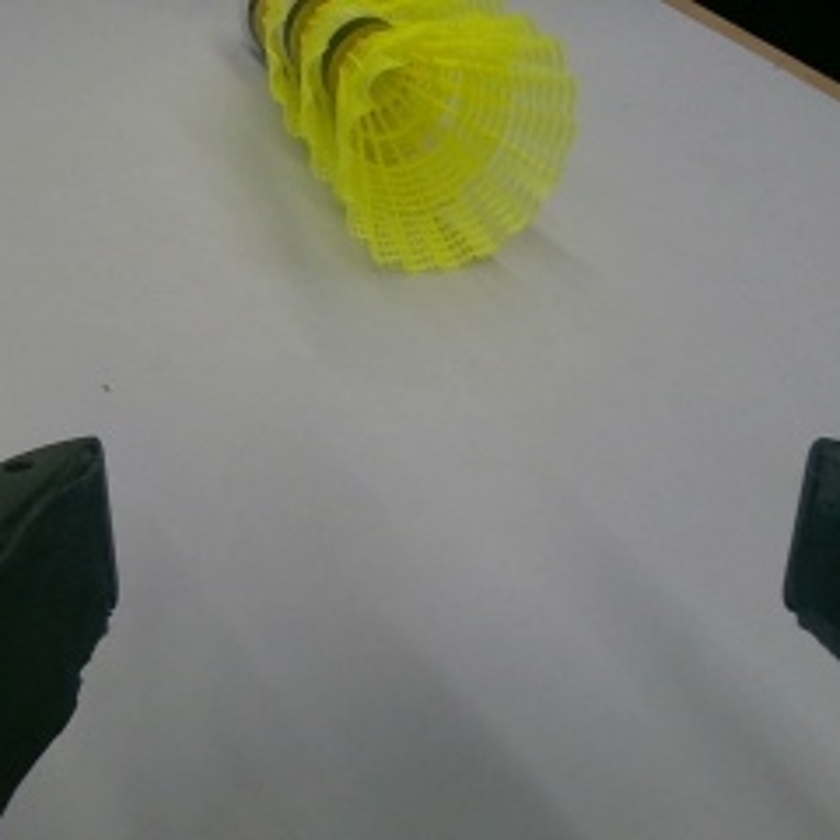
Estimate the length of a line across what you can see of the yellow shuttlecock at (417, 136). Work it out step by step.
Actual span ≈ 7.4 cm
Opposite edges: (295, 136), (572, 136)
Span in the image = 572 - 295 = 277 px
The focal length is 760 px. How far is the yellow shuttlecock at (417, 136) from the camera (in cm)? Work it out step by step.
Depth = focal length · actual span / span in the image = 760 · 7.4 / 277 = 20.3 cm
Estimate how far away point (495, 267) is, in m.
0.211
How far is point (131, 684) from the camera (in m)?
0.117
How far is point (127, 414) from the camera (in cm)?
15.1
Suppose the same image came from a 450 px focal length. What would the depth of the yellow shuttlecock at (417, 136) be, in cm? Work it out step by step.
Depth = focal length · actual span / span in the image = 450 · 7.4 / 277 = 12.0 cm
